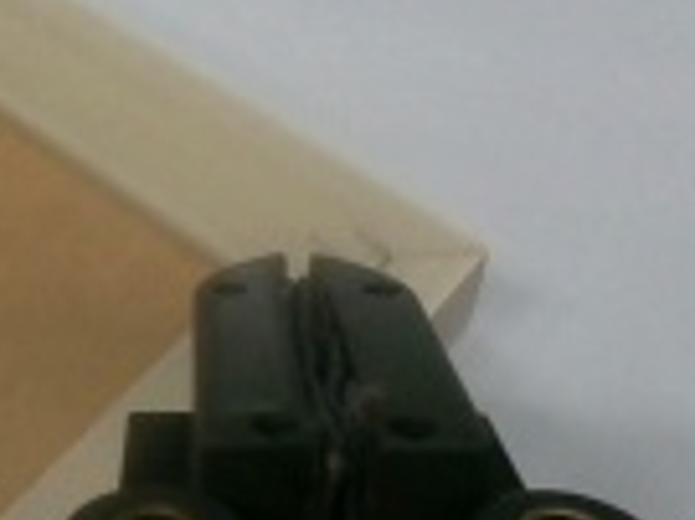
**Give me the range from the camera to the spot at 48,290. I need it in m.**
0.155

**Check if the spot at 471,172 is closer to camera than the spot at 342,414. (yes/no)**
No.

**In this picture, how far from the camera is the spot at 100,69 (m)?**
0.174

**Depth estimate for the spot at 38,69, please. I need it in m.**
0.174

**I need to know: is the spot at 23,105 nearer the camera than the spot at 424,38 is? (yes/no)**
Yes.

**Between the spot at 38,69 and the spot at 23,105, what's the distance (m)?**
0.007

